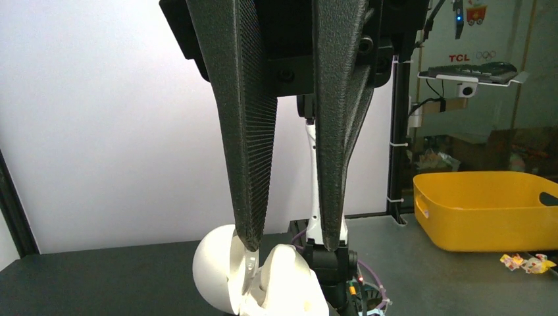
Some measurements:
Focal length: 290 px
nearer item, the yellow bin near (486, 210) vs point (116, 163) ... the yellow bin near (486, 210)
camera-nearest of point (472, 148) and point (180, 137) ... point (180, 137)
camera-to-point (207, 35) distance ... 7.8 cm
